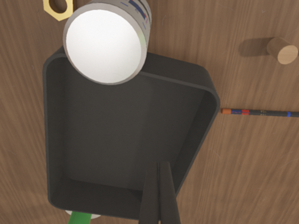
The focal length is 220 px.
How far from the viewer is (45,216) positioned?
538 millimetres

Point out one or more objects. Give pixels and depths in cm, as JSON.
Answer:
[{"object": "cylinder", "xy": [282, 50], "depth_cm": 25.8}, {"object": "nut", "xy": [58, 12], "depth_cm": 26.8}, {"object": "pencil", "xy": [263, 113], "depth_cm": 33.9}, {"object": "bin", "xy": [122, 132], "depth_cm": 38.0}, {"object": "can", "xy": [108, 40], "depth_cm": 17.3}]

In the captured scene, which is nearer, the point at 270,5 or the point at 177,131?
the point at 270,5

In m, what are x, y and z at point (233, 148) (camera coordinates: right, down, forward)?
(0.152, 0.065, 0.394)

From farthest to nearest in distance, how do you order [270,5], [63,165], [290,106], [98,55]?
1. [63,165]
2. [290,106]
3. [270,5]
4. [98,55]

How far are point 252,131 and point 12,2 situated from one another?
0.387m

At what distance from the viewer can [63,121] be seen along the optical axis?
368 mm

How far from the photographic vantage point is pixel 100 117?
36.4 centimetres

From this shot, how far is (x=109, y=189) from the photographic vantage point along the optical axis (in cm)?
45.4

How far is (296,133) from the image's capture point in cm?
36.9

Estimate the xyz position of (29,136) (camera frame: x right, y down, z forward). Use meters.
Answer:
(-0.206, 0.043, 0.398)

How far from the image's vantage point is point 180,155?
1.283 ft

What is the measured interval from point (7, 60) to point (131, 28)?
0.237 metres

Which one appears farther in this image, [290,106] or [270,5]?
[290,106]

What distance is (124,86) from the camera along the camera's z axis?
330mm

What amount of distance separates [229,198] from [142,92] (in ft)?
1.051

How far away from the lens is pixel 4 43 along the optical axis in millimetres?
306

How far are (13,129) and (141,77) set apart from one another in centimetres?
24.0
